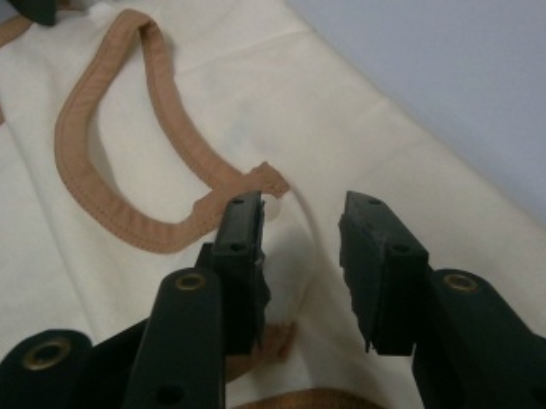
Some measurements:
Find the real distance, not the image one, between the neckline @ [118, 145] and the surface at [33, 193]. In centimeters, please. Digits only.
4.1
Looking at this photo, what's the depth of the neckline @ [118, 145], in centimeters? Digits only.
16.2
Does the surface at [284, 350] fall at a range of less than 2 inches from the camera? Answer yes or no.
no
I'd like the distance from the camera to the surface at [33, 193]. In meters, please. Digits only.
0.156
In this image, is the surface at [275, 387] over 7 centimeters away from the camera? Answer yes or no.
yes
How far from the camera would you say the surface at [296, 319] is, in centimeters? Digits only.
10.8
